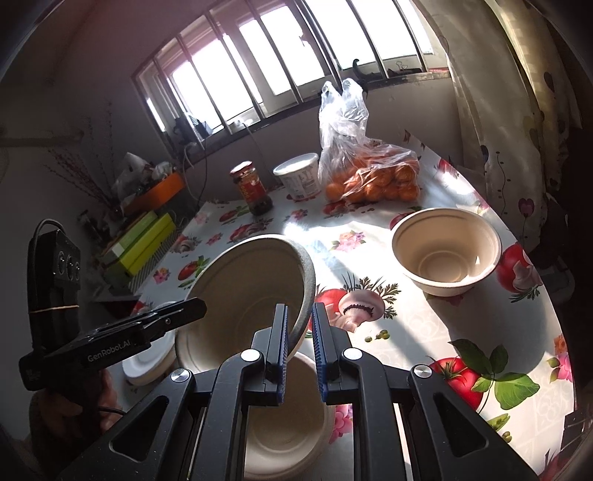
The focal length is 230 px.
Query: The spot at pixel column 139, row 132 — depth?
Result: The depth is 71.6 cm.
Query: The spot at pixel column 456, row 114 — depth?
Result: The depth is 47.7 cm.
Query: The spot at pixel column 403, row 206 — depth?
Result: The depth is 36.6 cm.
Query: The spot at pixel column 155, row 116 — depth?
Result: The depth is 69.5 cm.
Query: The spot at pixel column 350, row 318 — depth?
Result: The depth is 24.8 cm.
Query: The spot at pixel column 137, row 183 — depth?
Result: The depth is 75.6 cm.
